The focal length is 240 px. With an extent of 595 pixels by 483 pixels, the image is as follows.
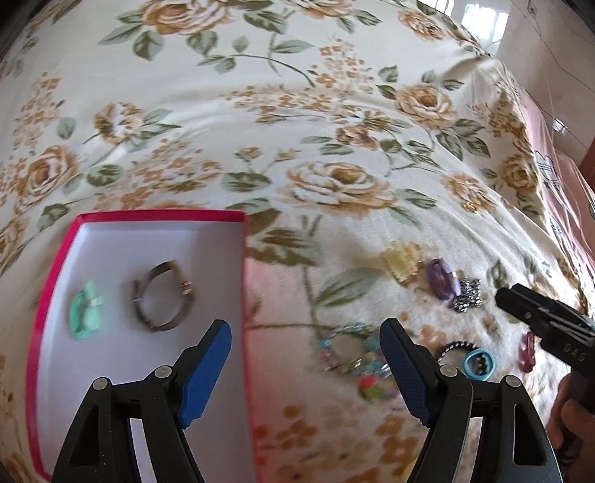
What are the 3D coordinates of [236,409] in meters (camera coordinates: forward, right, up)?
(0.147, -0.046, -0.123)

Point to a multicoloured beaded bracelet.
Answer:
(353,354)

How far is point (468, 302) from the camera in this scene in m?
0.226

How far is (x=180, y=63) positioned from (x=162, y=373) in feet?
1.554

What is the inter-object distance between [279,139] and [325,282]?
0.258 metres

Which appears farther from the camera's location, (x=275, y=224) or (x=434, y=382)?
(x=275, y=224)

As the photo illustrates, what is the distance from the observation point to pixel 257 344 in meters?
0.187

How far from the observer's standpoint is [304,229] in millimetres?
270

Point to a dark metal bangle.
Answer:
[164,295]

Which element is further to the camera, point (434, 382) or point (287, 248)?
point (287, 248)

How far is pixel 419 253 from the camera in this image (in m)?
0.265

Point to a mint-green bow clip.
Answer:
[84,310]

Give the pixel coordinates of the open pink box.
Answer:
[60, 265]

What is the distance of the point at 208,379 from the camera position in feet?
0.251

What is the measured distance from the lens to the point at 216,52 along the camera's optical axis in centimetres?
33.7

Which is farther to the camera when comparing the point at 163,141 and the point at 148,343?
the point at 163,141

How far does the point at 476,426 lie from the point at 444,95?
0.694 metres

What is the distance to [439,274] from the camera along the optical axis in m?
0.242

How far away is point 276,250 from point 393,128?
411mm

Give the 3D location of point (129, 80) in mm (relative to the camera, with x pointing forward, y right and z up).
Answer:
(283, -291, 285)

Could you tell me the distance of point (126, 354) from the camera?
15.5 centimetres

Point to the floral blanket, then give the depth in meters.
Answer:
[302, 106], 0.445 meters
